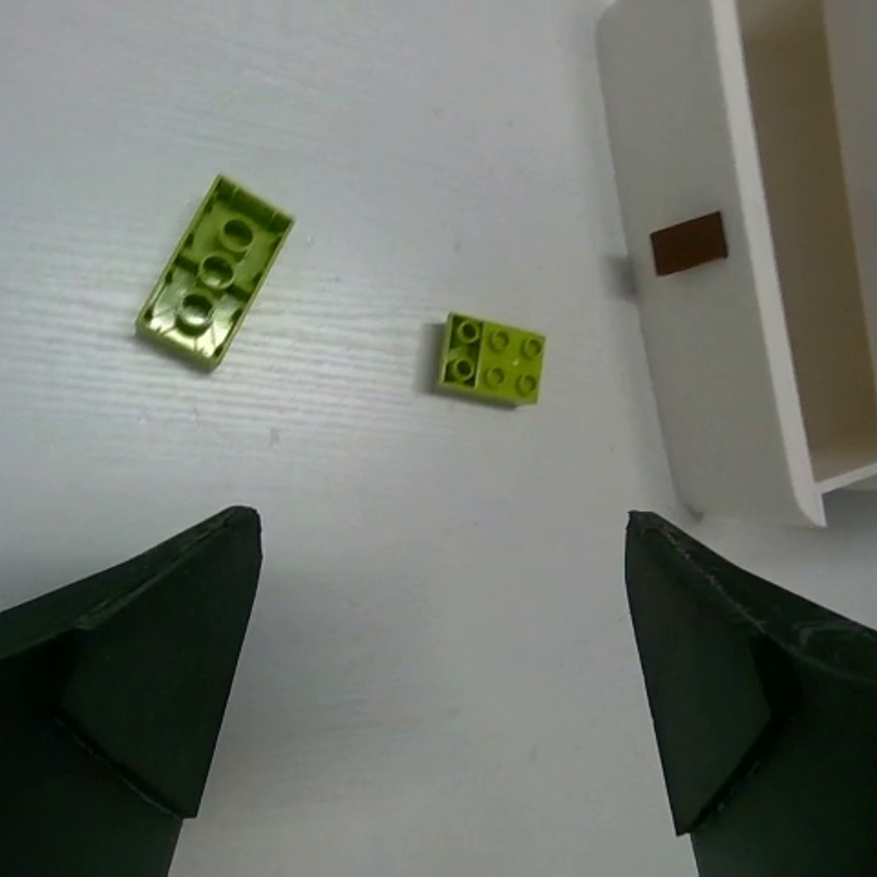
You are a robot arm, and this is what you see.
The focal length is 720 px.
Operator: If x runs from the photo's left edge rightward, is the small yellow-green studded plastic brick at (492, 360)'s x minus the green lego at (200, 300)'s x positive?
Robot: yes
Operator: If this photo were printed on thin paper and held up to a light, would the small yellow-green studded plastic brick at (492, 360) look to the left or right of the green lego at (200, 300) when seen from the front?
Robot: right
